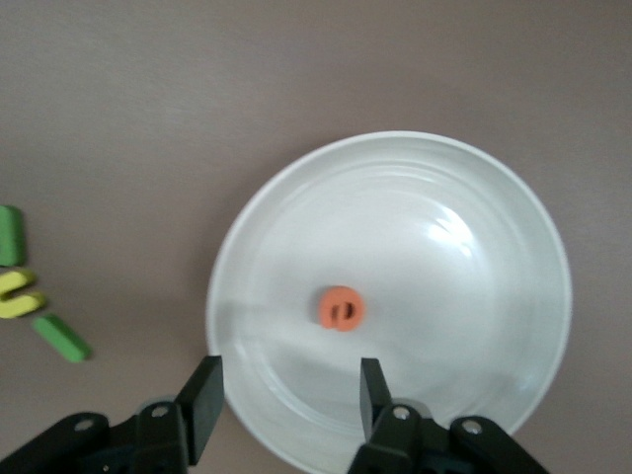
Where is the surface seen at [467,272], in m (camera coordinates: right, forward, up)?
(0.088, 0.225, -0.020)

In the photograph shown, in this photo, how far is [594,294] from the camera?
0.240 metres

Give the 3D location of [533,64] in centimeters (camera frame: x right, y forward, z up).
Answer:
(12.5, 21.9, 10.1)

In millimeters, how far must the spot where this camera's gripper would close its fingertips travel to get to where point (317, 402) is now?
75

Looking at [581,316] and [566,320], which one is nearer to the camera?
[566,320]

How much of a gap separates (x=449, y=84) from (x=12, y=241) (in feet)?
0.837

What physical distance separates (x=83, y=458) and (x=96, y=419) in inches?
0.53

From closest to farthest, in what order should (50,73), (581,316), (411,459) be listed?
(411,459), (50,73), (581,316)

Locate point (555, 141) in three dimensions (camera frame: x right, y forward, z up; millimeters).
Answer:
(141, 226, 58)

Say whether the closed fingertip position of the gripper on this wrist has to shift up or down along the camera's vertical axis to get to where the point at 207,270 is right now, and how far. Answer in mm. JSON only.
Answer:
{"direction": "up", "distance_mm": 42}

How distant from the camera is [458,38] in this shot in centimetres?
21.4

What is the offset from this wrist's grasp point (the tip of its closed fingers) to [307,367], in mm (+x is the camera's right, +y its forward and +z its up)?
(4, 61, -16)

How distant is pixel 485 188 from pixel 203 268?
164mm

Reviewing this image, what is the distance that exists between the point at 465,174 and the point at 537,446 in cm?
19.0

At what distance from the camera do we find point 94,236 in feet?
0.696

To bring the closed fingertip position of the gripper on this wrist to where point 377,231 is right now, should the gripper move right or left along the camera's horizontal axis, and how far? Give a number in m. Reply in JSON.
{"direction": "right", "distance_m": 0.044}

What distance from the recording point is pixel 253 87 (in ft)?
0.685

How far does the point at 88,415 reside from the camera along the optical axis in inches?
4.39

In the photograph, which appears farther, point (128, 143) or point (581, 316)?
point (581, 316)

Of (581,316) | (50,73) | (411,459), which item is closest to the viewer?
(411,459)

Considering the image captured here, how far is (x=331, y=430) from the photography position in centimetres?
22.8

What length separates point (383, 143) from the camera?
7.89 inches

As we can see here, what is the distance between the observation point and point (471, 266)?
224 millimetres

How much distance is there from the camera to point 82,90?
0.202 m

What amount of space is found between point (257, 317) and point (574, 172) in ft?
0.682

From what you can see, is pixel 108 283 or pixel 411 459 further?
pixel 108 283

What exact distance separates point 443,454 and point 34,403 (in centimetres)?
23.6
